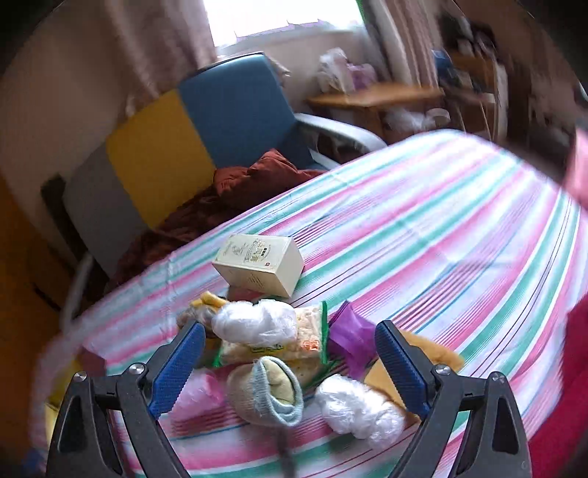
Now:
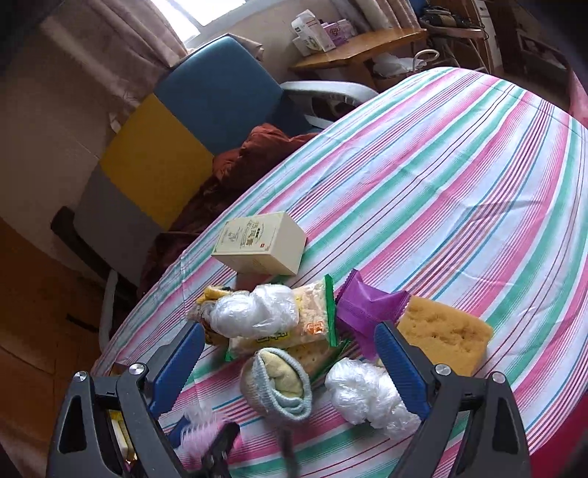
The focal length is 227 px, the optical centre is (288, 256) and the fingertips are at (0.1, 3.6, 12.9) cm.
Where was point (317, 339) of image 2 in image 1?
[310, 355]
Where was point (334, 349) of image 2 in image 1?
[323, 367]
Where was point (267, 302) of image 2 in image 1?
[274, 315]
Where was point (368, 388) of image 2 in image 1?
[357, 400]
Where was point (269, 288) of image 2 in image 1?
[275, 303]
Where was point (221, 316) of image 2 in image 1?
[229, 321]
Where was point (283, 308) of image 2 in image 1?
[286, 323]
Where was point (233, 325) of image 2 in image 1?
[240, 331]
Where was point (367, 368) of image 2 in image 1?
[356, 384]
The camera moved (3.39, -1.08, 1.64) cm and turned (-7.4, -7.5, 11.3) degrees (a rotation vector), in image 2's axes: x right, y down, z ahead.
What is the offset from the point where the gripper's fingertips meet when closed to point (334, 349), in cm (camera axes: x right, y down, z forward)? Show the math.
In image 1: (323, 367)
Lens distortion: small
Without the rotation = (323, 367) rotated by (7.4, 7.5, -11.3) degrees = (370, 324)
Shift in x = 370 − 334 = 36 px
Pixels from centre = 370 − 288 = 82 px
Depth = (focal length × move right − pixels from centre × move ahead) ÷ shift = (227 × 3.39 − 82 × 1.64) ÷ 36 = (769.53 − 134.48) ÷ 36 = 635.05 ÷ 36 = 17.6 cm
Right of the camera ≈ 3.9 cm
Down from the camera ≈ 7.8 cm
From the fingertips = (right, down, depth) − fingertips = (3.9, 7.8, 17.6) − (0.1, 3.6, 12.9) = (3.8, 4.2, 4.7) cm
Would the fingertips close on that exact spot? no
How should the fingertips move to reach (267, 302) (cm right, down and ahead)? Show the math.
In image 1: (274, 315)
Lens distortion: small
Without the rotation = (274, 315) rotated by (7.4, 7.5, -11.3) degrees = (312, 284)
Shift in x = 312 − 267 = 45 px
Pixels from centre = 312 − 288 = 24 px
Depth = (focal length × move right − pixels from centre × move ahead) ÷ shift = (227 × 3.39 − 24 × 1.64) ÷ 45 = (769.53 − 39.36) ÷ 45 = 730.17 ÷ 45 = 16.2 cm
Right of the camera = (x − centre x) × depth ÷ focal length = (267 − 288) × 16.2 ÷ 227 = -1.5 cm
Down from the camera = (y − centre y) × depth ÷ focal length = (302 − 256) × 16.2 ÷ 227 = 3.3 cm
From the fingertips = (right, down, depth) − fingertips = (-1.5, 3.3, 16.2) − (0.1, 3.6, 12.9) = (-1.6, -0.3, 3.3) cm
Would the fingertips close on that exact spot? no
